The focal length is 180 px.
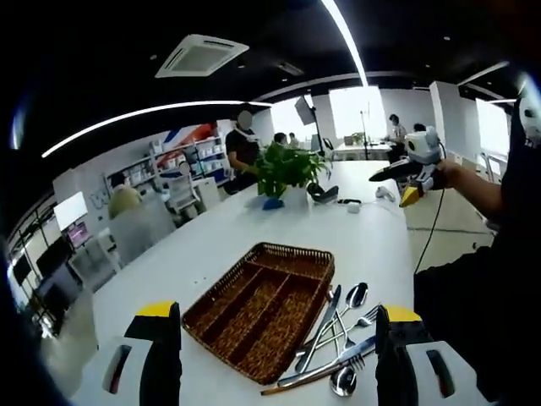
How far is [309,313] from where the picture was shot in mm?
311

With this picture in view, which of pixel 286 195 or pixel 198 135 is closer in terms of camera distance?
pixel 286 195

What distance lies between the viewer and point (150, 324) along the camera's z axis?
0.060m

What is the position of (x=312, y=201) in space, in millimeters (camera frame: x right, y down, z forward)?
(163, -92, 906)

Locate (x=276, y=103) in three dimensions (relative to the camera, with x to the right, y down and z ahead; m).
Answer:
(-0.123, -3.740, 4.870)

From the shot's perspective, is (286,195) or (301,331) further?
(286,195)

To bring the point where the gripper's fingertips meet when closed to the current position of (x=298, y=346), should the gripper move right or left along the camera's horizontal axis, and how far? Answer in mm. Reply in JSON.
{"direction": "right", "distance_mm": 37}

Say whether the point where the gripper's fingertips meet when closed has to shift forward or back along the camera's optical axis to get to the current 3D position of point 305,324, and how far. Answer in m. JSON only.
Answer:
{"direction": "forward", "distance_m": 0.172}

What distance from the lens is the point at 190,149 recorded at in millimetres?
3439

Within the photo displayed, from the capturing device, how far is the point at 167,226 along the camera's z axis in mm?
1048

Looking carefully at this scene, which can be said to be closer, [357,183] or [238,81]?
[357,183]

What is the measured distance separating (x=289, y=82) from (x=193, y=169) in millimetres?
3392

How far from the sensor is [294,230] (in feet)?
2.240

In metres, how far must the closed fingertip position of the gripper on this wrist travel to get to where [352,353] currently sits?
0.256

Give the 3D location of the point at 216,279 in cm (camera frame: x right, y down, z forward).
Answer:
(-19.8, 18.5, 50.7)

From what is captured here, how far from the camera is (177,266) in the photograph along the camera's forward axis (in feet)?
1.990

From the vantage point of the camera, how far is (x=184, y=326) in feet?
0.995

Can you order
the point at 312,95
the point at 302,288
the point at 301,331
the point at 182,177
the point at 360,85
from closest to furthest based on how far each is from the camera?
1. the point at 301,331
2. the point at 302,288
3. the point at 182,177
4. the point at 360,85
5. the point at 312,95

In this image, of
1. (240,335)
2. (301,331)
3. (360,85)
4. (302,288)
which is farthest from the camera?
(360,85)

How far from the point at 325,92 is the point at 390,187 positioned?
4599mm

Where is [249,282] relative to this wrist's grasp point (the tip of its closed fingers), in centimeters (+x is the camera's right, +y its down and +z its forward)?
(-7.3, 10.3, 29.1)

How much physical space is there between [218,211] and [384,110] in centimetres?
454.7

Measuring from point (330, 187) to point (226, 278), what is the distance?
0.851 meters

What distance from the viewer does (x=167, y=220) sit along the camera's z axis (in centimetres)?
105.2

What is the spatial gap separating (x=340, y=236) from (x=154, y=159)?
503.4cm

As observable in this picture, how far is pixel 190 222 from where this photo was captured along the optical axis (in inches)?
40.77

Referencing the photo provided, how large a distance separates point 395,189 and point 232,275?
912mm
